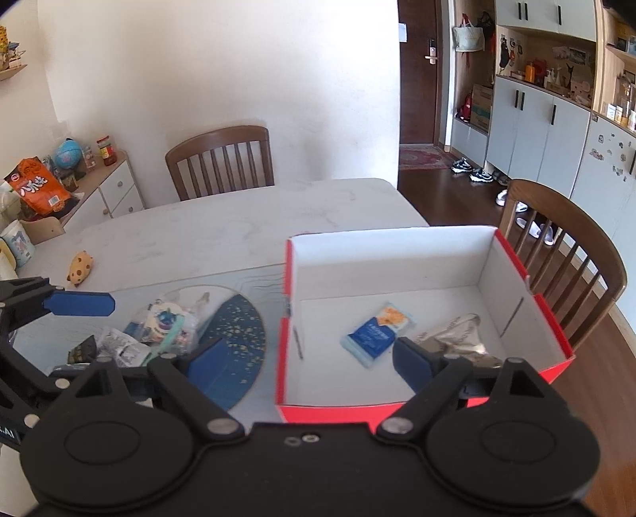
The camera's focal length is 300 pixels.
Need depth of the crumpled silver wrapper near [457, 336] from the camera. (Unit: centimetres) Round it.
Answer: 30 cm
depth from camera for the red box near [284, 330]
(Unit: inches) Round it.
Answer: 10 in
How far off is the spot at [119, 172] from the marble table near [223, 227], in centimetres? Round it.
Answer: 89 cm
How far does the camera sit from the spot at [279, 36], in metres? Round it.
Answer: 0.90 m
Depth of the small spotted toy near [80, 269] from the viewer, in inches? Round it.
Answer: 19 in
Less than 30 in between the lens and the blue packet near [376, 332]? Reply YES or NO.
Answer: YES
